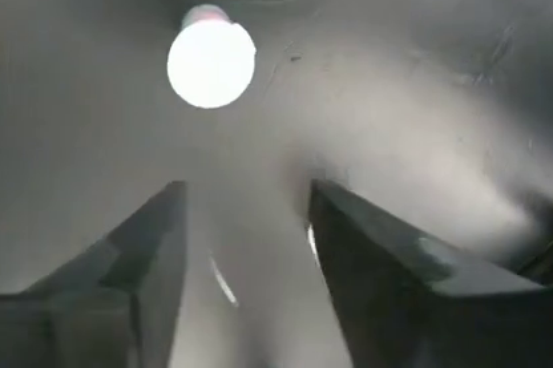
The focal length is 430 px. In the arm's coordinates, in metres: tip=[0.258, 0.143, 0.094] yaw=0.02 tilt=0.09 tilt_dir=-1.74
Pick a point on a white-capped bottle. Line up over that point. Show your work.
White-capped bottle: at (209, 61)
Where the gripper would land: (242, 71)
Error right in the picture: about -0.013 m
Error up in the picture: about 0.027 m
Picture right, in the arm's axes = (cos(yaw), sin(yaw)) = (cos(0.02), sin(0.02)) = (1.000, 0.020)
Picture up, in the arm's axes = (-sin(yaw), cos(yaw)) = (-0.020, 1.000)
Move = error right * picture right + error up * picture up = -0.013 * (1.000, 0.020) + 0.027 * (-0.020, 1.000) = (-0.014, 0.027) m
Goal = tip + move = (0.258, 0.143) + (-0.014, 0.027) = (0.244, 0.170) m
Distance to move = sqrt((-0.014)^2 + 0.027^2) = 0.030 m
Lined up to begin with (within 0.02 m)? 0.030 >= 0.02, so no
